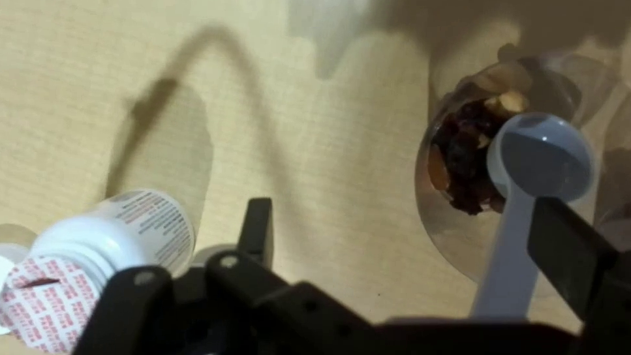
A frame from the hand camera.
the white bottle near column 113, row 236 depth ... 18.6 cm
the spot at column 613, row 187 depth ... 23.8 cm
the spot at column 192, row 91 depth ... 24.1 cm
